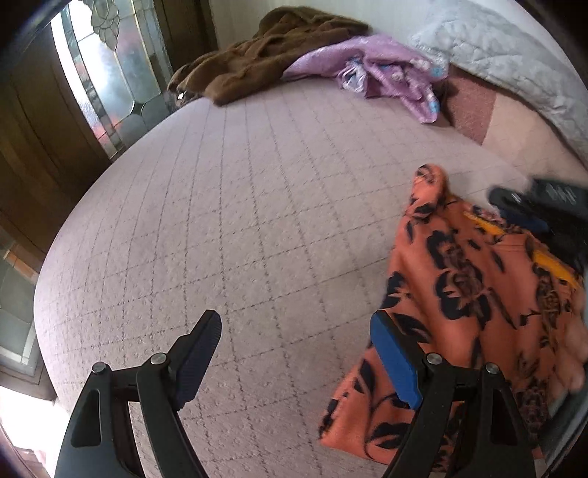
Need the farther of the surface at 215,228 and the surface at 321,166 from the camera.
The surface at 321,166

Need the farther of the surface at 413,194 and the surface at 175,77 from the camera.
The surface at 175,77

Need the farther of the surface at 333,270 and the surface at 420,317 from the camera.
The surface at 333,270

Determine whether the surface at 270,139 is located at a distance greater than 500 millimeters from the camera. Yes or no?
No

